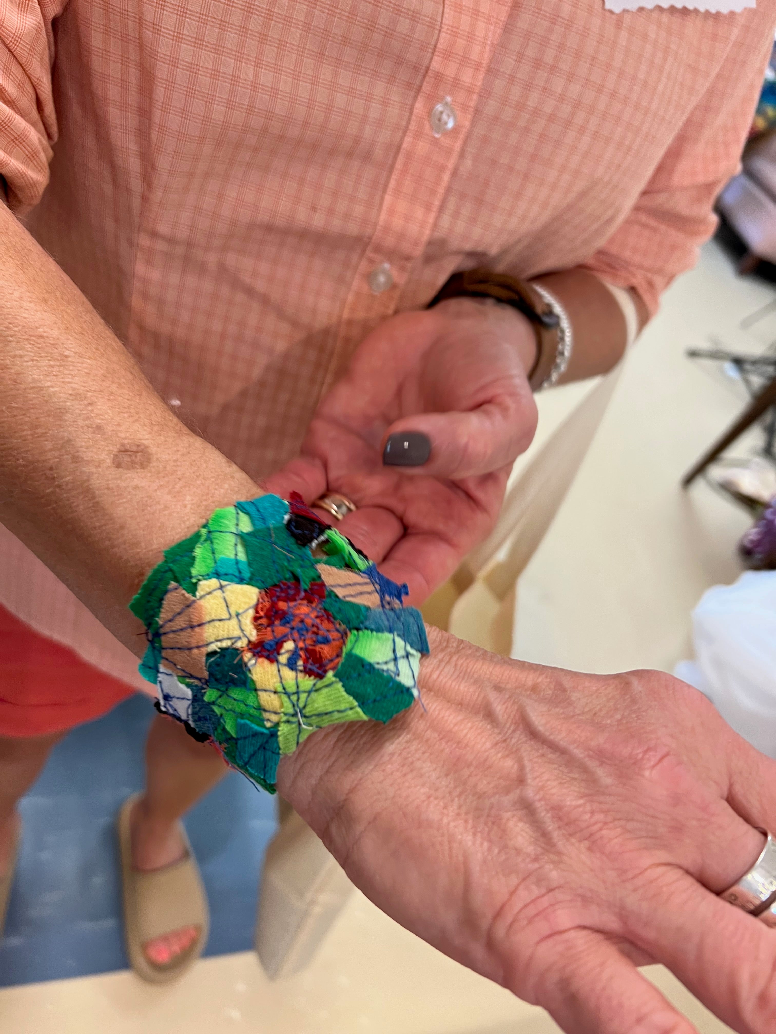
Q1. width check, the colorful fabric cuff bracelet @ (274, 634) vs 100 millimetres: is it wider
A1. no

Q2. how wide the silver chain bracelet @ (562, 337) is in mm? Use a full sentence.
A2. To fit around the silver chain bracelet @ (562, 337), the fingers should spread 7 millimetres.

